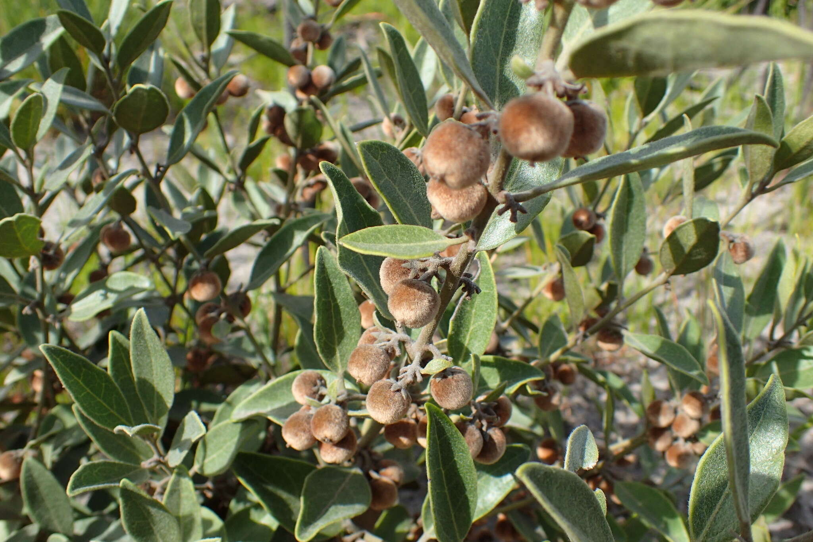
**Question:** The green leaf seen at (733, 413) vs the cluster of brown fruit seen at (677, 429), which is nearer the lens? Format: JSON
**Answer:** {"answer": "green leaf"}

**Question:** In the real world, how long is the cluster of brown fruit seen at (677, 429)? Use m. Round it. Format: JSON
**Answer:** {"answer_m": 0.02}

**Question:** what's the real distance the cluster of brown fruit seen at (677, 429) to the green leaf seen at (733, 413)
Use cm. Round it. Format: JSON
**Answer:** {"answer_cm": 13}

